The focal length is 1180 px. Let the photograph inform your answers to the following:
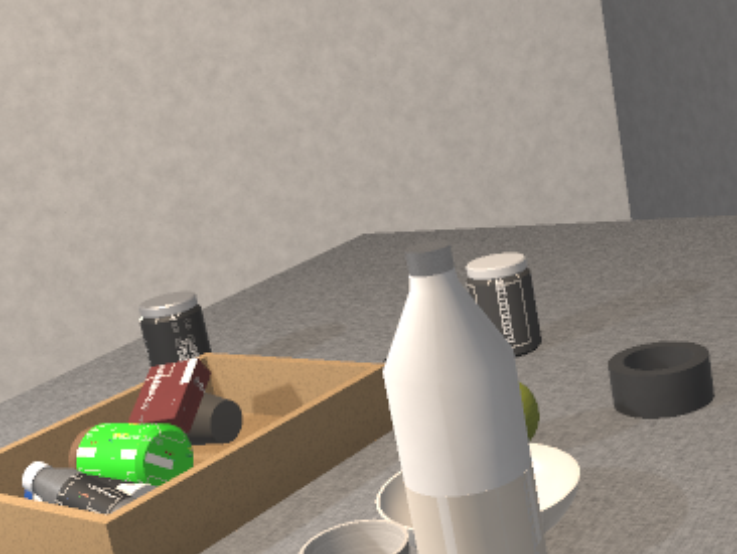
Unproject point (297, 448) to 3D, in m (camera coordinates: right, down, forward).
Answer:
(-0.073, 0.177, 1.222)

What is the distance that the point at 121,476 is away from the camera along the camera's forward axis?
121.1 cm

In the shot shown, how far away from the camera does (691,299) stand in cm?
160.4

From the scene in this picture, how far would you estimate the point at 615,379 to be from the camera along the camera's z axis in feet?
4.09

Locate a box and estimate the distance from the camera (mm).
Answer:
(172,393), 1337 mm

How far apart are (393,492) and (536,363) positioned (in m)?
0.44

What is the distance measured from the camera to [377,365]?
1333 mm

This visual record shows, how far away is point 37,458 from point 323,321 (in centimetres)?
63.0

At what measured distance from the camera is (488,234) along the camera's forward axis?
2.26m

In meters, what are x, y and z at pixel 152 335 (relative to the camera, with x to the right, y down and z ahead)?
(-0.285, 0.078, 1.580)

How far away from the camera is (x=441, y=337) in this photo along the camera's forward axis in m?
0.75

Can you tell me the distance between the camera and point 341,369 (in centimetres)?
136.2

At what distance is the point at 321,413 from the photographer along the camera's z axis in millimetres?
1249

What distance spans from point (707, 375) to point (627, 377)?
8.7 cm

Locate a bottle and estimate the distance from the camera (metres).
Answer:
(472, 490), 0.757 metres
